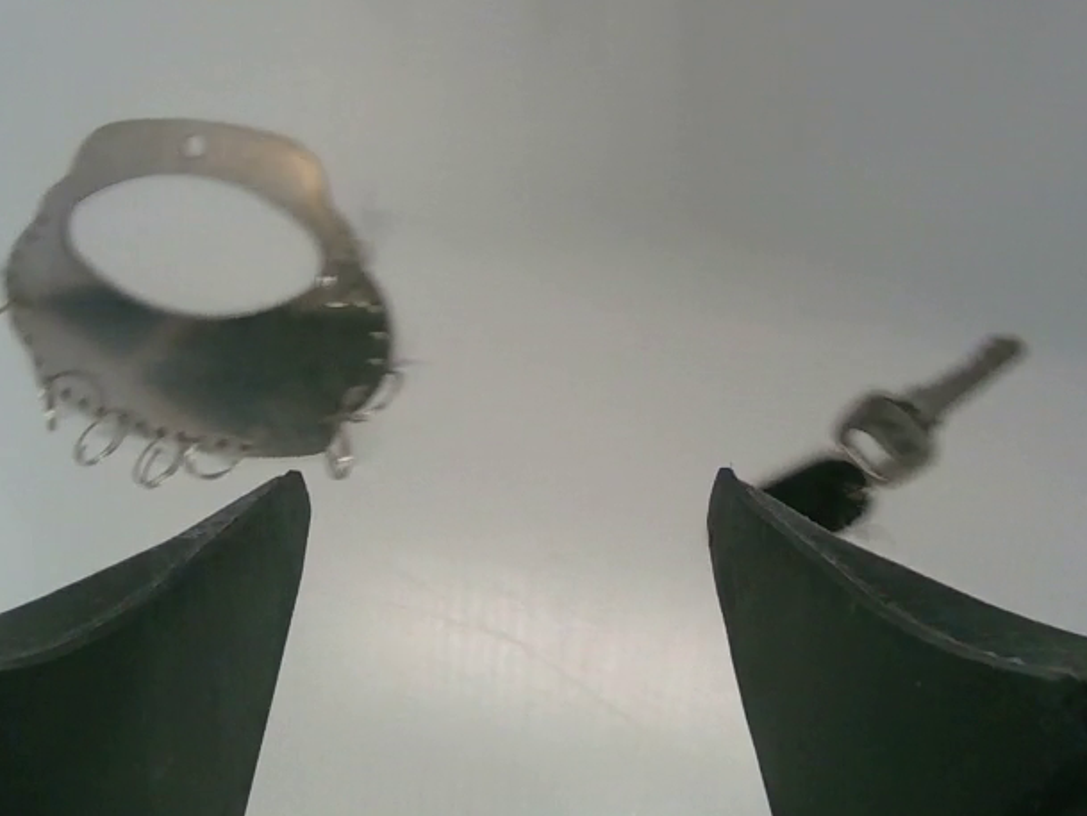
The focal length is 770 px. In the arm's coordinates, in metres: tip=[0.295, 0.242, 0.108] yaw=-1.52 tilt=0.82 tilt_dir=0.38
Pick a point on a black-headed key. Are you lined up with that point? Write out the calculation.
Black-headed key: pixel (893, 432)
Where the gripper would land, going straight down: (610, 425)
Gap right in the image ≈ 0.081 m
Gap up in the image ≈ 0.001 m
Image right, in the arm's axes = (cos(yaw), sin(yaw)) = (cos(-1.52), sin(-1.52)) = (0.051, -0.999)
Image up, in the arm's axes = (-sin(yaw), cos(yaw)) = (0.999, 0.051)
Move = gap right × image right + gap up × image up = 0.081 × (0.051, -0.999) + 0.001 × (0.999, 0.051) = (0.005, -0.081) m
New position = tip + move = (0.295, 0.242) + (0.005, -0.081) = (0.300, 0.161) m
Length of the move = √(0.005² + (-0.081)²) = 0.081 m
Lined up (within 0.02 m)? 0.081 ≥ 0.02, so no
